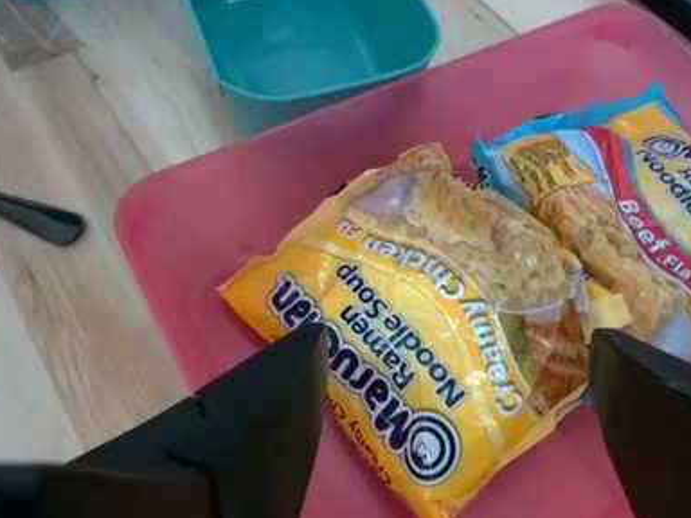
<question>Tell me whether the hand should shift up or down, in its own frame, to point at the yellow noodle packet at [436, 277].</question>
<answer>Down.</answer>
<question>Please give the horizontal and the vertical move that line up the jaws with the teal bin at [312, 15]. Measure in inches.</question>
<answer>2.7 in left, 2.6 in up.</answer>
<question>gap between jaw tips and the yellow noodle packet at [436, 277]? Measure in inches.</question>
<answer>4.5 in.</answer>
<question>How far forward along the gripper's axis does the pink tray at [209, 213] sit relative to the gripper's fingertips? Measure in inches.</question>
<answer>5.0 in.</answer>
